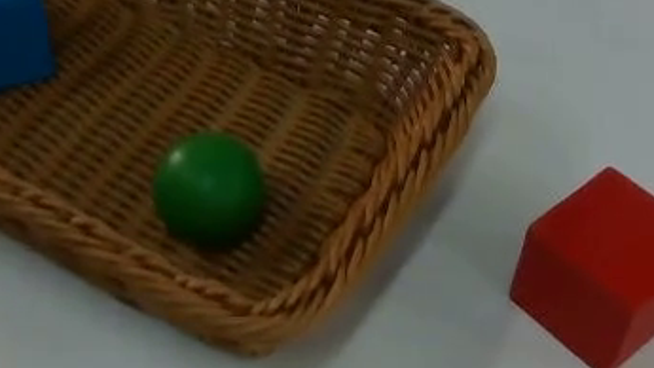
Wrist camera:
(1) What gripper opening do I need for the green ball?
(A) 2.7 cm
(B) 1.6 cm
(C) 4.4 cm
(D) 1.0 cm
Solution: C
